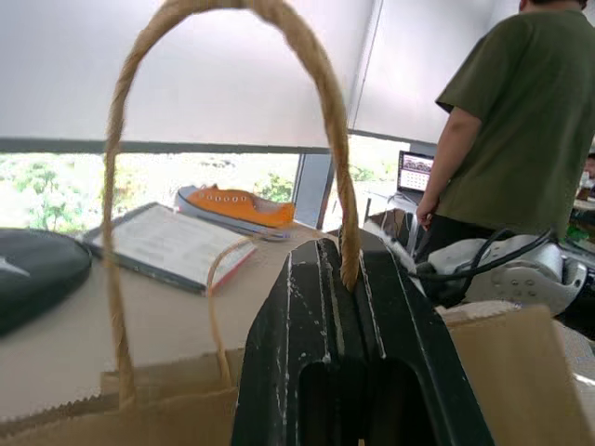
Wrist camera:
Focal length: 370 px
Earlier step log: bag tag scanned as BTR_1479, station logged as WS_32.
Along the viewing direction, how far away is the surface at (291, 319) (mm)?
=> 62mm
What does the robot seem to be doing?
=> Gripping a paper bag by its handle
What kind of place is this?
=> It's an indoor lab or office workspace with big windows and pale blinds.
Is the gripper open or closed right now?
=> It looks closed, with the two black fingers together.
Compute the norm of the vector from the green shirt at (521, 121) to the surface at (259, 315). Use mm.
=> 1129mm
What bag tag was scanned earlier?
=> BTR_1479
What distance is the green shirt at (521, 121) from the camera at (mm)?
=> 979mm
